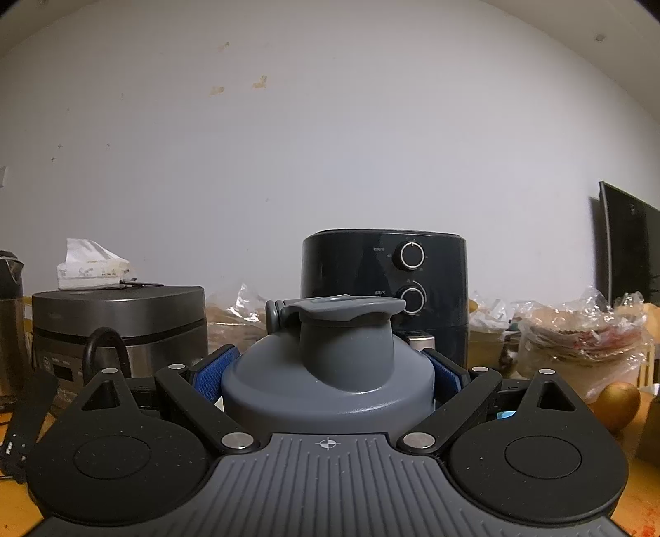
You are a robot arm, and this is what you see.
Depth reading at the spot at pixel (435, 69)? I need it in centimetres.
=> 88.2 centimetres
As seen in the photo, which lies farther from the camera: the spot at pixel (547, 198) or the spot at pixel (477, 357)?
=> the spot at pixel (547, 198)
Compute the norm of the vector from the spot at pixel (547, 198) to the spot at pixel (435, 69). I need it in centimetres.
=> 64.9 centimetres
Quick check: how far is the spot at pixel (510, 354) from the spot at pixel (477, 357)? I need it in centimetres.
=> 7.5 centimetres
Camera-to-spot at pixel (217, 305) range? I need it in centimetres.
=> 64.0 centimetres
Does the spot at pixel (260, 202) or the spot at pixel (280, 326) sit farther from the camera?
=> the spot at pixel (260, 202)
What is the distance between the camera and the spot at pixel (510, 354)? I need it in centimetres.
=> 52.3 centimetres
